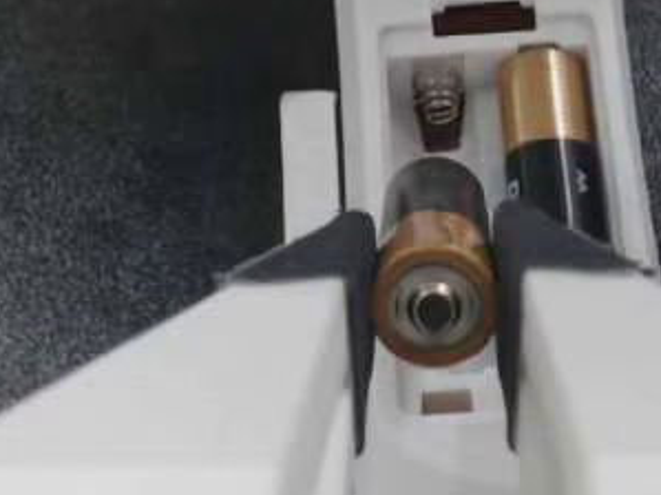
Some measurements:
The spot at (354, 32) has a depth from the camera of 21.4 centimetres.
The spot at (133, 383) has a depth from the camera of 8.2 centimetres.
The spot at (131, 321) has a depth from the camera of 22.1 centimetres.
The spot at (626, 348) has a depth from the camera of 8.4 centimetres.
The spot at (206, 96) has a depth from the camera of 23.8 centimetres.
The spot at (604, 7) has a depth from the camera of 21.1 centimetres.
